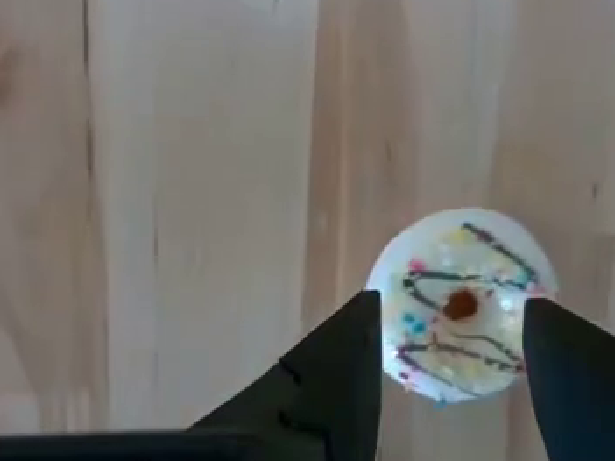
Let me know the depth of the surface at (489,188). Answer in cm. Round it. The surface at (489,188) sits about 16 cm away.
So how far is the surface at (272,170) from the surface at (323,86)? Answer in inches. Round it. It comes to 1 in.
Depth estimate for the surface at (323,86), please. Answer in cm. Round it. Maybe 14 cm.
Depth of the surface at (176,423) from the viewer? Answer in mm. 157 mm.
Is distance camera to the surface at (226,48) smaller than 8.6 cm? no
